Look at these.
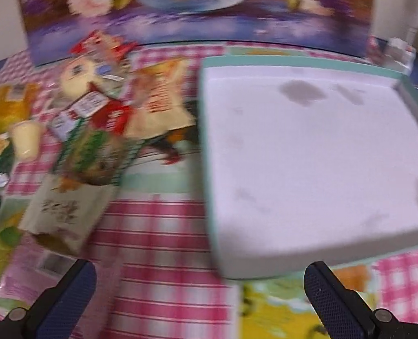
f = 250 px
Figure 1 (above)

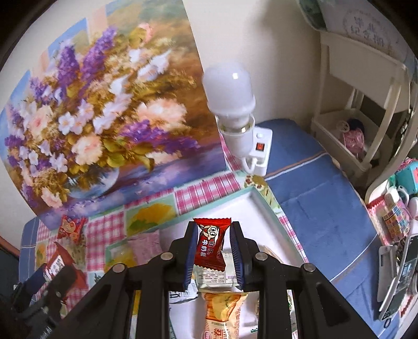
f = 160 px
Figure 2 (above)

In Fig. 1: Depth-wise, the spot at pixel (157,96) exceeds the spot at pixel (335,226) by 4 centimeters.
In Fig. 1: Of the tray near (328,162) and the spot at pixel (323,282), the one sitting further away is the tray near (328,162).
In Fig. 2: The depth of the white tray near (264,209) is 25 centimeters.
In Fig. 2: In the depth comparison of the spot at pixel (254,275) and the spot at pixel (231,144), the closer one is the spot at pixel (254,275).
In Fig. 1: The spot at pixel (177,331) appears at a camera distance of 14 centimeters.
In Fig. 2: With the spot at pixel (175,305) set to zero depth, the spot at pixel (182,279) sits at -12 centimeters.
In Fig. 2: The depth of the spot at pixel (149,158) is 27 centimeters.
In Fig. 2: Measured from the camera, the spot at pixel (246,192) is 26 centimeters away.
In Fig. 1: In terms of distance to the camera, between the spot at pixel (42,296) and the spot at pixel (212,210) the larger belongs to the spot at pixel (212,210).
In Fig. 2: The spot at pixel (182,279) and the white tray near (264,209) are 21 centimeters apart.
